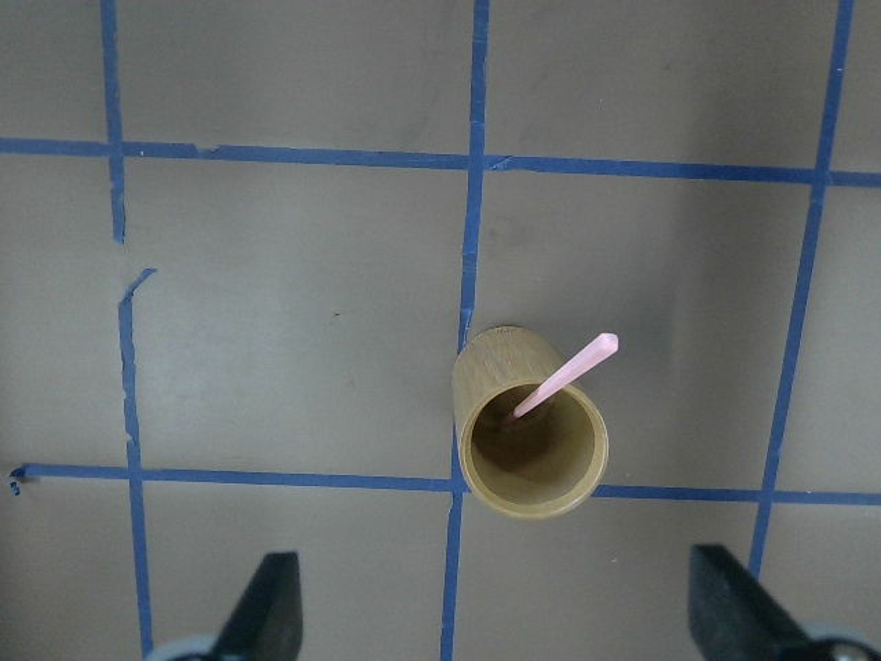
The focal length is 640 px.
Query: Is the cup less than 49 cm away from the gripper tips or not? Write 1 for yes and 0 for no.
Result: 1
